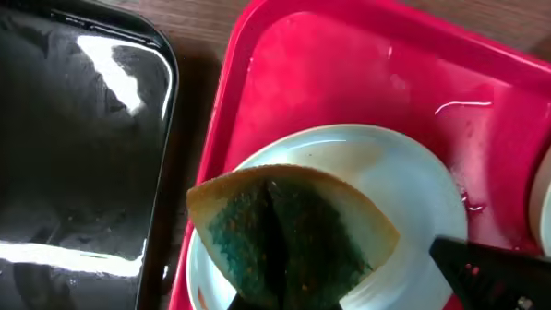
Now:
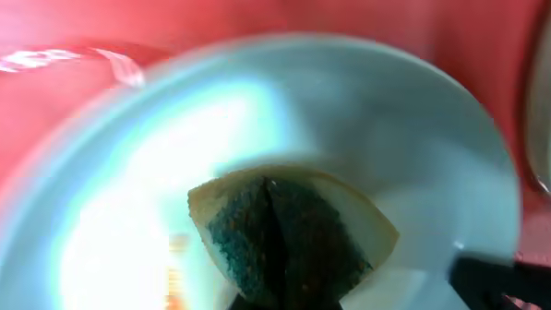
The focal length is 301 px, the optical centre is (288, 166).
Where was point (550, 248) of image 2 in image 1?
hidden
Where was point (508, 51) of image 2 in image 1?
[522, 166]
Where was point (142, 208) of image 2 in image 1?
hidden
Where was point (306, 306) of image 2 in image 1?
on the gripper
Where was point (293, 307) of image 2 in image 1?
on the gripper
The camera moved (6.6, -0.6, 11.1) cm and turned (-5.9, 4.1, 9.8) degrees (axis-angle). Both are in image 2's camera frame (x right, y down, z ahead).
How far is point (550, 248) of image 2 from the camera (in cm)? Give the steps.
In image 1: hidden, so can't triangulate
Estimated depth ≈ 16.5 cm
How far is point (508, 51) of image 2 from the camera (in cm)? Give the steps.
In image 1: (522, 166)
Lens distortion: small
With the camera's turn undone = (522, 166) rotated by (5.9, -4.1, -9.8) degrees = (486, 99)
Parallax in y = 99 - 51 = 48 px
Pixels from centre = 99 - 166 = -67 px
Depth = (focal length × move down - pixels from centre × move ahead) / parallax = (301 × (-0.6) - (-67) × 11.1) / 48 = (-180.6 - (-743.7)) / 48 = 563.1 / 48 = 11.7 cm
